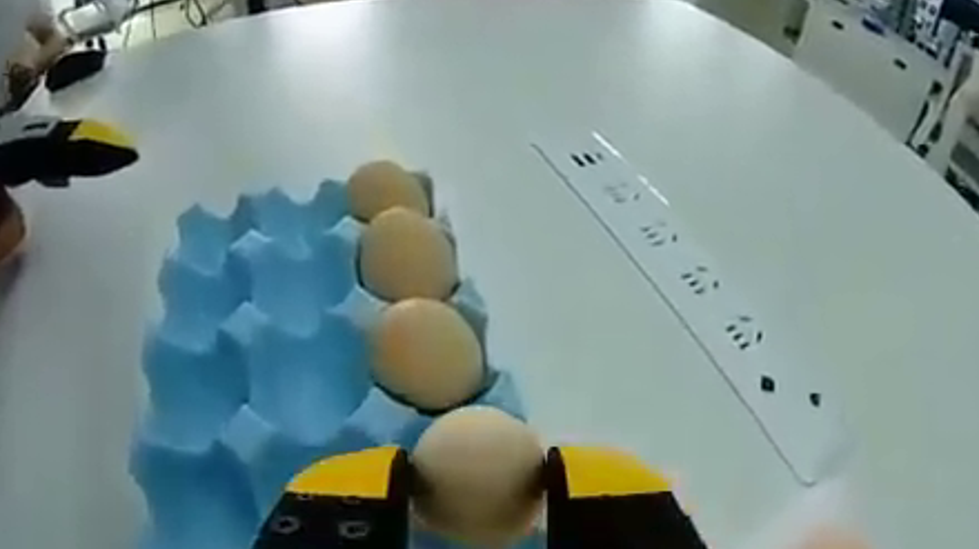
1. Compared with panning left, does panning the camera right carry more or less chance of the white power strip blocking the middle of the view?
More.
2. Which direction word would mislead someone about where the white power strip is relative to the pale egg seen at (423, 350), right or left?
Left.
